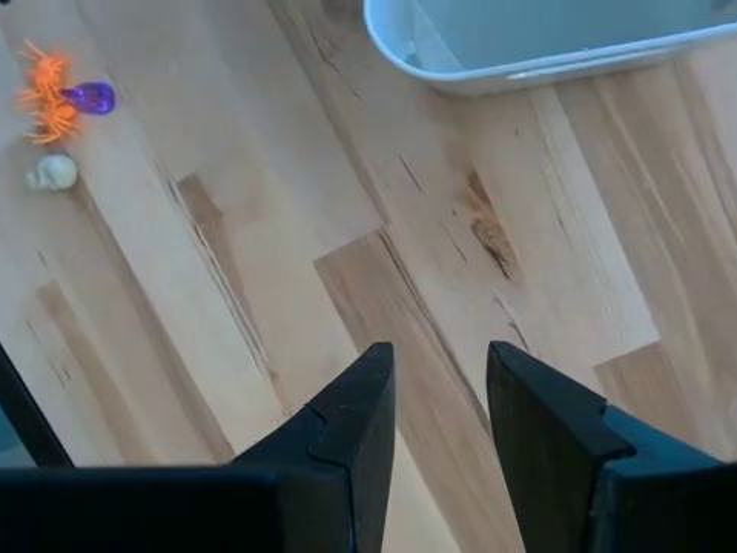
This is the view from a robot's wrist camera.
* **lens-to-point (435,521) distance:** 0.258 metres
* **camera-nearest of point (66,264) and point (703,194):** point (703,194)
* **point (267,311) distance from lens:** 0.253 metres
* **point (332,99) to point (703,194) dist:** 0.168 metres
